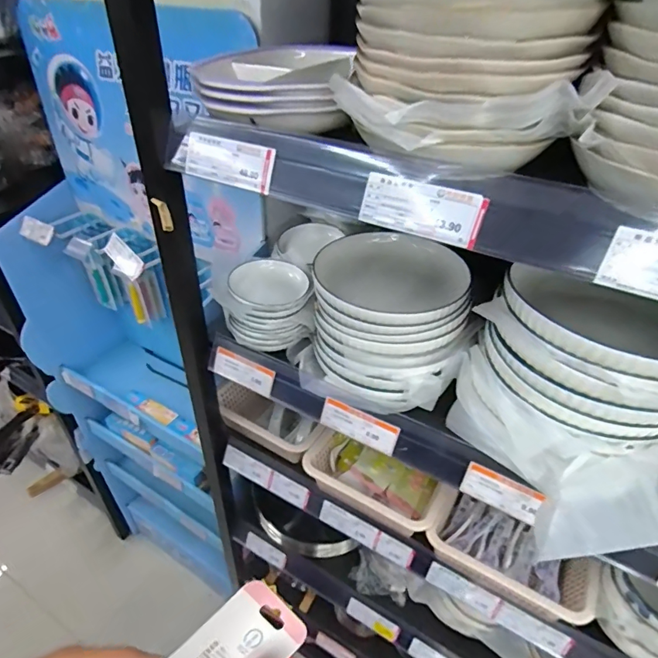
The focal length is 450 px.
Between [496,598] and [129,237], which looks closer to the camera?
[496,598]

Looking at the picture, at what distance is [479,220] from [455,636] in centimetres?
76.0

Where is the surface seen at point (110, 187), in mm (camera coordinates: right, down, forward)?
(-437, -281, 886)

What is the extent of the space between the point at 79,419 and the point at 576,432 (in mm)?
1197

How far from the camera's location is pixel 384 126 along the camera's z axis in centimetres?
34.3

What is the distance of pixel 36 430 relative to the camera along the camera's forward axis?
4.148 feet

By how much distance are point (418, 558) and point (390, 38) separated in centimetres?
61.7

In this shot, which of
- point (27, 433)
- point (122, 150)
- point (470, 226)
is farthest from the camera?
point (27, 433)

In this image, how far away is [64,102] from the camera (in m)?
0.821

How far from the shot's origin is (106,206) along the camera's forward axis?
95.5cm

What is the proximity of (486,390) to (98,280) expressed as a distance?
895mm

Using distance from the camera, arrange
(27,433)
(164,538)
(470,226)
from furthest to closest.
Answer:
(164,538), (27,433), (470,226)

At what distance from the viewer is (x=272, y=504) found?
98.3cm

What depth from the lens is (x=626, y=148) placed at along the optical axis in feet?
0.994

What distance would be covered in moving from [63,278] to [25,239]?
124 millimetres

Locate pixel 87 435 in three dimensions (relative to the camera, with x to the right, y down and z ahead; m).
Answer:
(-0.686, 0.303, 1.218)

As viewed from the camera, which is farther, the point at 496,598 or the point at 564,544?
the point at 496,598

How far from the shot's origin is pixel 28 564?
1.711 m

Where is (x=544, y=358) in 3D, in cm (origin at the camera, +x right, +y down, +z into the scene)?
(18.4, 2.6, 40.0)

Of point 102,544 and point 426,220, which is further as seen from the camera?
point 102,544

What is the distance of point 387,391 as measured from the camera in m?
0.517

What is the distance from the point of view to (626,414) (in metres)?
0.384

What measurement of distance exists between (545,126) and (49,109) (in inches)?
37.71
